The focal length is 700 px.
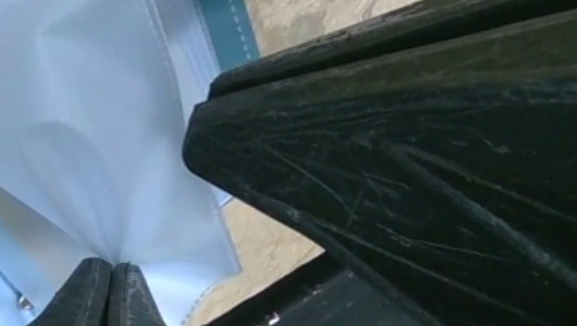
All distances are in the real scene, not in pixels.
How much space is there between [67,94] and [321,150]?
0.06m

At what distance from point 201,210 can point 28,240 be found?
4.3cm

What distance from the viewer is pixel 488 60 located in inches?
3.71

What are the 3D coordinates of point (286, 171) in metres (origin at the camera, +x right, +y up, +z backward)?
(-0.001, -0.001, -0.115)

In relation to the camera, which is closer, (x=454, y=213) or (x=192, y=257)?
(x=454, y=213)

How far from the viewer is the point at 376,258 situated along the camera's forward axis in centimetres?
11.9

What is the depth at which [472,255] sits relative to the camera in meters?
0.11

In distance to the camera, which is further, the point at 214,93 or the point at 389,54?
the point at 214,93

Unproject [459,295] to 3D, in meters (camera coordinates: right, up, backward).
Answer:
(0.026, -0.021, -0.116)

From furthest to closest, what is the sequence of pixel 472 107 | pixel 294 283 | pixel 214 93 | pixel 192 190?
pixel 294 283 > pixel 192 190 > pixel 214 93 > pixel 472 107

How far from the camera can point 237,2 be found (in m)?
0.17

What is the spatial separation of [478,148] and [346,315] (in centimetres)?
19.0

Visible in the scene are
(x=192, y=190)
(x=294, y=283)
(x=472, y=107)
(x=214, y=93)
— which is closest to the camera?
(x=472, y=107)

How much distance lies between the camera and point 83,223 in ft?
0.47

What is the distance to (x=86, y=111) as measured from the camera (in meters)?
0.14

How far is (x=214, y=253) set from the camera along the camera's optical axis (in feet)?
0.53

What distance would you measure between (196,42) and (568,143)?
0.09 metres

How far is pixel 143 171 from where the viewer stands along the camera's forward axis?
14.6 centimetres

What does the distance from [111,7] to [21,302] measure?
0.08 metres

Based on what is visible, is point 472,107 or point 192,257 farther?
point 192,257

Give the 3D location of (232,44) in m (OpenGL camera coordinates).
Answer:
(-0.014, 0.029, -0.172)

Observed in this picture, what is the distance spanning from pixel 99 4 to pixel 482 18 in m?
0.07

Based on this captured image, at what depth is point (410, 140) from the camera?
0.340 ft
